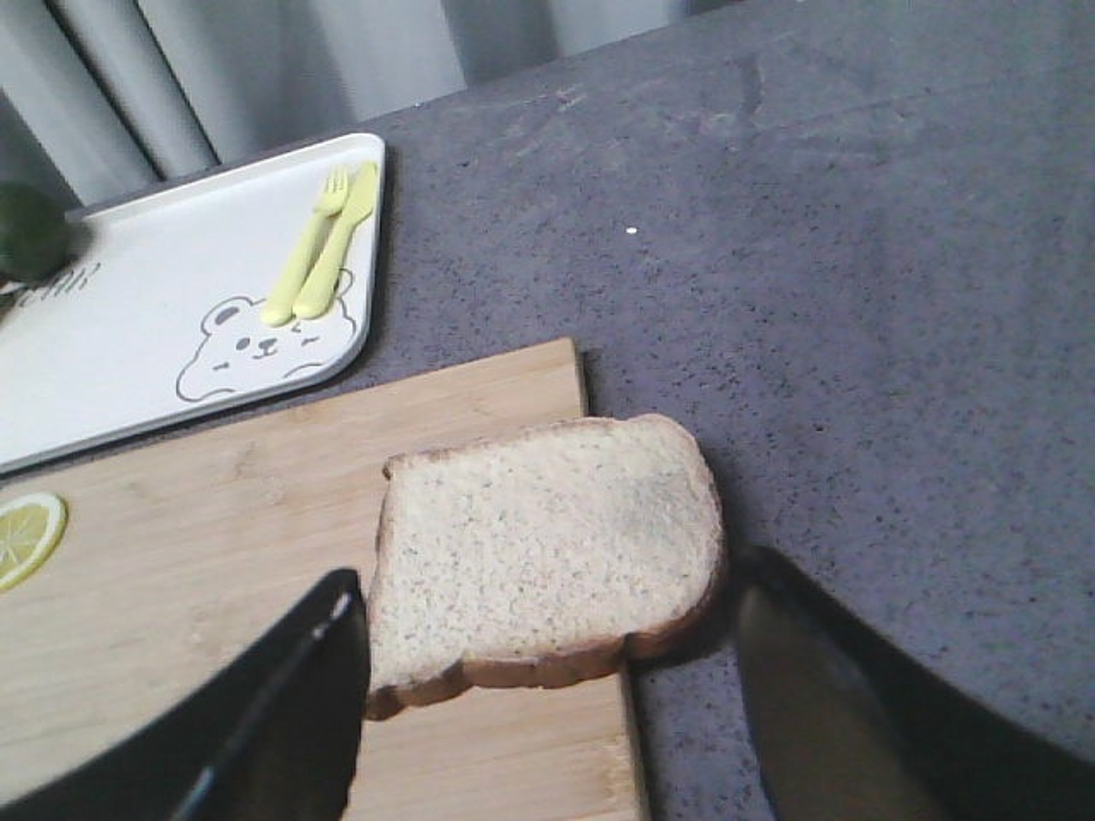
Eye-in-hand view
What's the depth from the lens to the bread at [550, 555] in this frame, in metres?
0.31m
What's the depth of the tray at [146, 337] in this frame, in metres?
0.56m
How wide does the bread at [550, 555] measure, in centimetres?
13cm
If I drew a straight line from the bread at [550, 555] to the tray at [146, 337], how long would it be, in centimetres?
37cm
